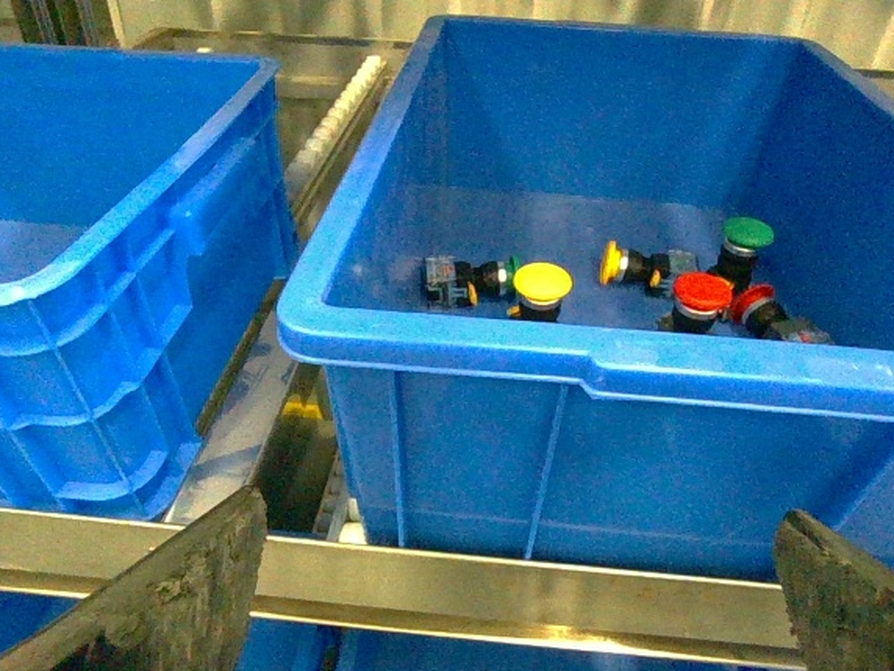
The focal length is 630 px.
With the gripper opened to 3 inches, will the red button @ <702, 291> fit between the fingers?
yep
would the yellow button @ <539, 282> be more than 4 inches across
nope
What's the depth to the red button @ <702, 291>, in inches? Round it.
18
